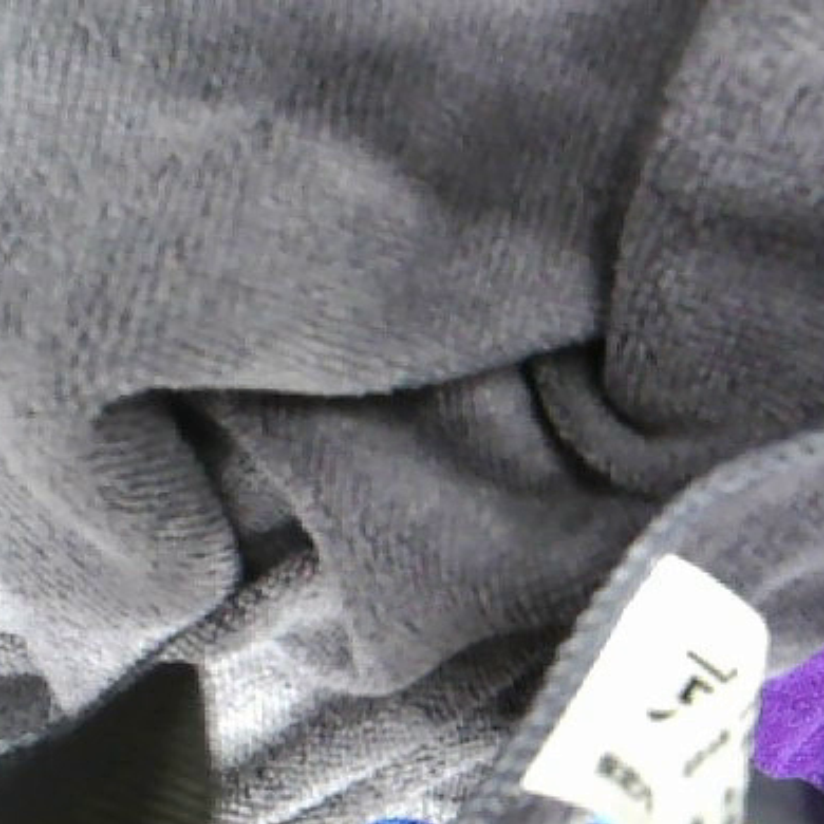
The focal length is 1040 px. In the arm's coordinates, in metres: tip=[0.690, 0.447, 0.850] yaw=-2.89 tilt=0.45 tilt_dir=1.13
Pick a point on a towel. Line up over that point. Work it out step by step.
Towel: at (379, 275)
Spot straight below the gripper: (521, 735)
Gap right in the image ≈ -0.021 m
Gap up in the image ≈ 0.049 m
Image right, in the arm's axes = (cos(yaw), sin(yaw)) = (cos(-2.89), sin(-2.89)) = (-0.969, -0.249)
Image up, in the arm's axes = (-sin(yaw), cos(yaw)) = (0.249, -0.969)
Move = gap right × image right + gap up × image up = -0.021 × (-0.969, -0.249) + 0.049 × (0.249, -0.969) = (0.033, -0.042) m
Target = tip + move = (0.690, 0.447) + (0.033, -0.042) = (0.723, 0.405) m
Distance to move = √(0.033² + (-0.042)²) = 0.053 m
Already lined up (within 0.02 m)? 0.053 ≥ 0.02, so no
